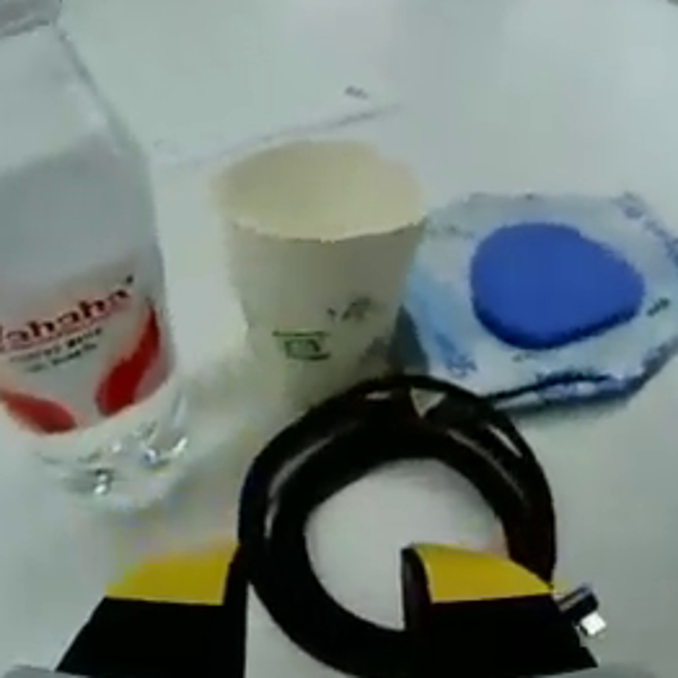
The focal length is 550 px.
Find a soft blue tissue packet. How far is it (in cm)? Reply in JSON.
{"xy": [612, 363], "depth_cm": 24.3}
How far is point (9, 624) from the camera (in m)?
0.140
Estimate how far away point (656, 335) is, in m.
0.259
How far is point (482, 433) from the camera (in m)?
0.202
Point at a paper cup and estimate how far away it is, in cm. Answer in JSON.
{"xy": [324, 216], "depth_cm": 18.3}
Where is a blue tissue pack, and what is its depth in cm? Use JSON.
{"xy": [547, 298], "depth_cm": 25.8}
